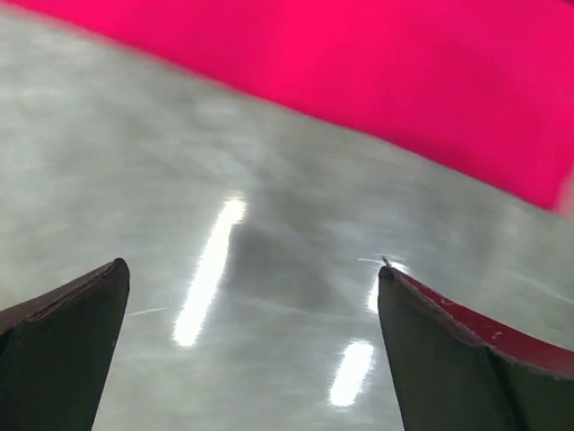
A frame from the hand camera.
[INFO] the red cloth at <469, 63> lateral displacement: right 124 mm
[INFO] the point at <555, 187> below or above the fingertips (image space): above
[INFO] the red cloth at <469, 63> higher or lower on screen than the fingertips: higher
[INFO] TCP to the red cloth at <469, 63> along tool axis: 161 mm
